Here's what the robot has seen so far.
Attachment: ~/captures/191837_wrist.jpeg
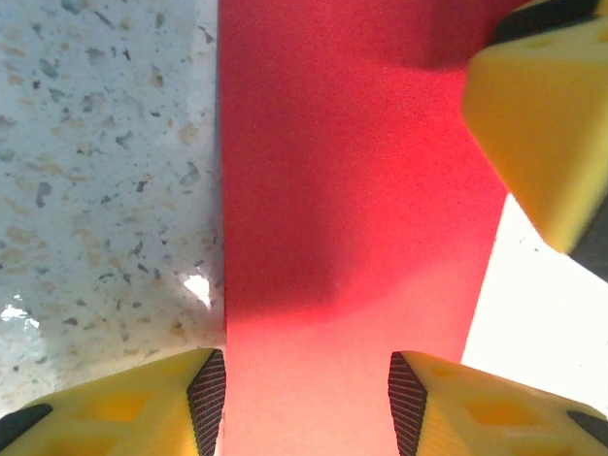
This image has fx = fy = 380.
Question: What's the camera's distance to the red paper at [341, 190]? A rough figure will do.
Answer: 97 millimetres

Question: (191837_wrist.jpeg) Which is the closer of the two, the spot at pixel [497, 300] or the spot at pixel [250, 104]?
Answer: the spot at pixel [250, 104]

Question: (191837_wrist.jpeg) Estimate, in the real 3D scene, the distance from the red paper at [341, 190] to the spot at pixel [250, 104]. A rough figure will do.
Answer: 32 millimetres

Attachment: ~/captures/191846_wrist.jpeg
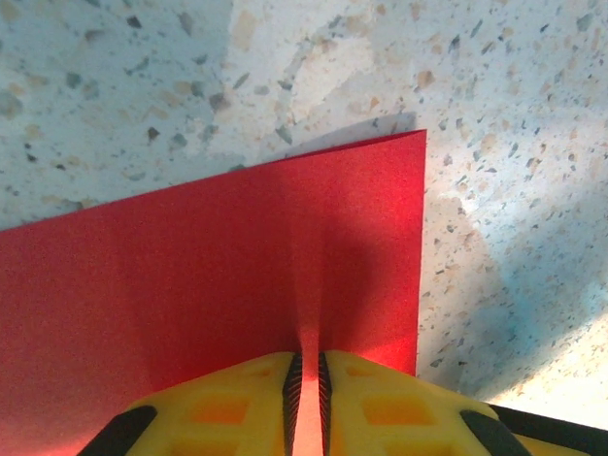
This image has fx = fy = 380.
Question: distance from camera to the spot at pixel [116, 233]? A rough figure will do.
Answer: 62 millimetres

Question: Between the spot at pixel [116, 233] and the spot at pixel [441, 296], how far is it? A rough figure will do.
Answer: 82 millimetres

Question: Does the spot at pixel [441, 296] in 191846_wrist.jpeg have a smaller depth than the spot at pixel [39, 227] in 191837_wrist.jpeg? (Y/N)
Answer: N

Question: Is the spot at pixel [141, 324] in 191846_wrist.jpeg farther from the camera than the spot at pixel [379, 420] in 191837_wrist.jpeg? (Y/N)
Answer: N

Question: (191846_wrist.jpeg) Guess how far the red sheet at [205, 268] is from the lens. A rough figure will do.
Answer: 71 millimetres

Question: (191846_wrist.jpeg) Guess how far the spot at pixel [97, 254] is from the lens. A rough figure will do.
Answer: 62 millimetres

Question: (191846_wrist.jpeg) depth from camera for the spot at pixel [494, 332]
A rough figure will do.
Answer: 121 millimetres

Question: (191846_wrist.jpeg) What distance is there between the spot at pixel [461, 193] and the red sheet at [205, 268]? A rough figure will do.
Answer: 62 millimetres

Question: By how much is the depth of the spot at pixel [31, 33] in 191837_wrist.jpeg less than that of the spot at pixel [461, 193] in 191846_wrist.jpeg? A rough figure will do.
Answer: 30 millimetres

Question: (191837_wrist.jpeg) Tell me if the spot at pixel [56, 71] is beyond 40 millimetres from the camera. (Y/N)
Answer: Y

